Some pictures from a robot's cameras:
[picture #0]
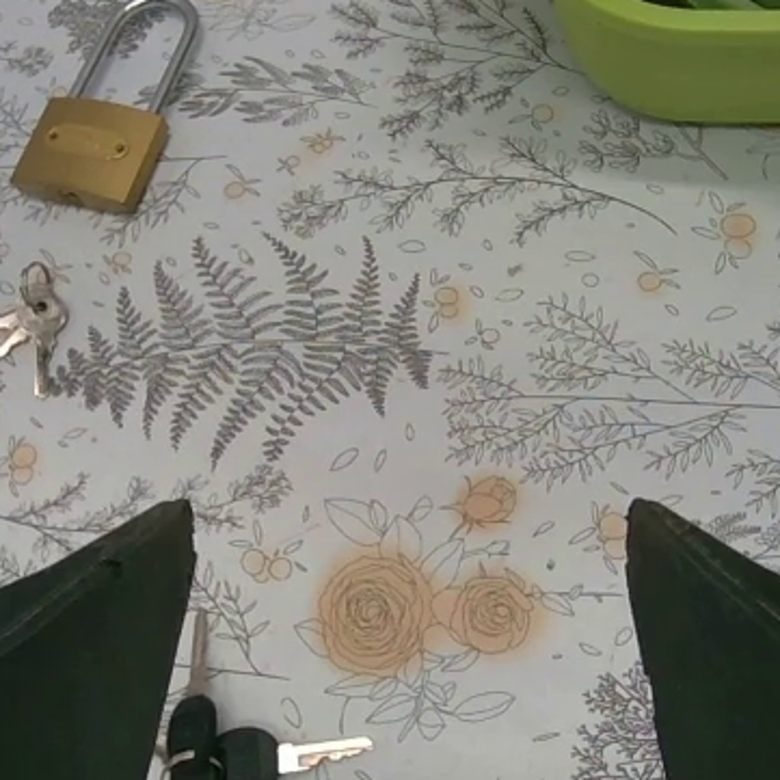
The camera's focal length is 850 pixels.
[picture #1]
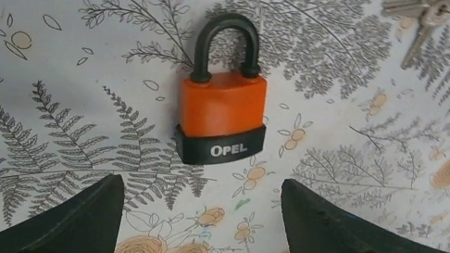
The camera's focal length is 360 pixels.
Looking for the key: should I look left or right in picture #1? right
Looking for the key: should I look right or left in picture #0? left
